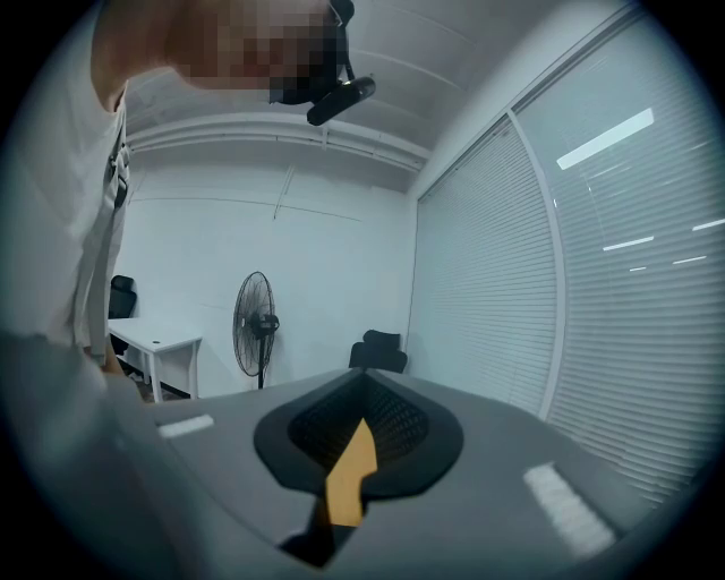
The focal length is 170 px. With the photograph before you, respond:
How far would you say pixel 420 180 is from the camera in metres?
1.463

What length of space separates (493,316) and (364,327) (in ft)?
3.691

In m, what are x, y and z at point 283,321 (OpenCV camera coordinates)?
(-0.723, 0.304, 1.454)

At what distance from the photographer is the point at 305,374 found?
4.747ft

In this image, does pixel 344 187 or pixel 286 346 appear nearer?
pixel 286 346

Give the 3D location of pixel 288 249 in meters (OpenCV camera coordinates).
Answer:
(-0.706, -0.356, 1.511)

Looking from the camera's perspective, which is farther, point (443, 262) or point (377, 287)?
point (377, 287)

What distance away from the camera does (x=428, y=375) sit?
1017 millimetres

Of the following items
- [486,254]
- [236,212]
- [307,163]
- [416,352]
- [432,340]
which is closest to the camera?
[486,254]

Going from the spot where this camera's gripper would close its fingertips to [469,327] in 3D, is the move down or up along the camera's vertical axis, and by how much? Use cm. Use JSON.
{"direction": "down", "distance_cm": 15.4}

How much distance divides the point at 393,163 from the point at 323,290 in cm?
142.4

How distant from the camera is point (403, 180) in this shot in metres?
1.817

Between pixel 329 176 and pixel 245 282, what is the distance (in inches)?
54.07

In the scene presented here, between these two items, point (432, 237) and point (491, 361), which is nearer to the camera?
point (491, 361)

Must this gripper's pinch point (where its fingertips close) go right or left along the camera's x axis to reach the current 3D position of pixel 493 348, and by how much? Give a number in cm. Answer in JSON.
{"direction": "right", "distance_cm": 57.7}

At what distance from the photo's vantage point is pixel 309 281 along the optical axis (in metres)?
1.531

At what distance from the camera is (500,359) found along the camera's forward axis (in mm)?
578

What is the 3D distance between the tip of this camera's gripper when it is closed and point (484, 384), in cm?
84.4

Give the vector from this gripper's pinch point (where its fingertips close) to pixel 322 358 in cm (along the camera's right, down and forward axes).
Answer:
(-37.4, 60.2, 138.5)

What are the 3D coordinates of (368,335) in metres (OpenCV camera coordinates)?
(0.048, 0.445, 1.544)

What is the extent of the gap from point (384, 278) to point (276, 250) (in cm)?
106.4

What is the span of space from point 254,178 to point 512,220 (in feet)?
7.265

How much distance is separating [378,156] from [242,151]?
1.609 meters

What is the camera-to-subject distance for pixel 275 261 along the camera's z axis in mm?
1480

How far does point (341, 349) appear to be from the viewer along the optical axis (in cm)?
153.3

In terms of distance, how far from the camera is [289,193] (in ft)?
5.067

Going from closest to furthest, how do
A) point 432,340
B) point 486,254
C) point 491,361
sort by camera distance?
point 491,361 → point 486,254 → point 432,340
